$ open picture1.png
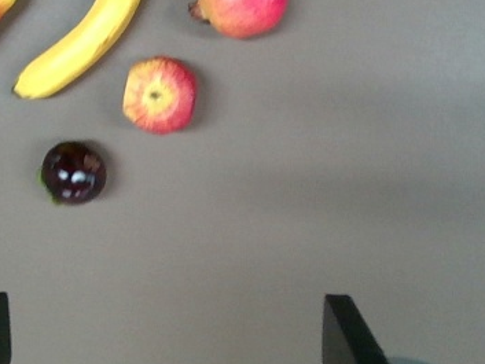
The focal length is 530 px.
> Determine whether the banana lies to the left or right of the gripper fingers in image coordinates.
left
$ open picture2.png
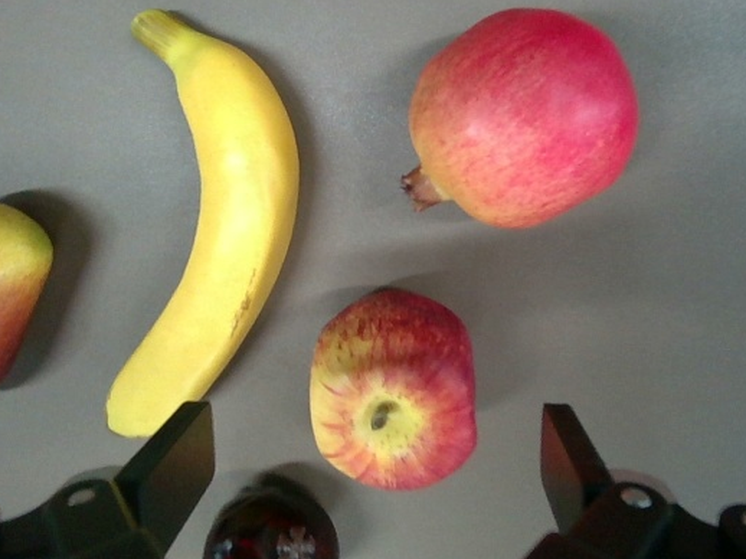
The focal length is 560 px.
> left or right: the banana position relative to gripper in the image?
left
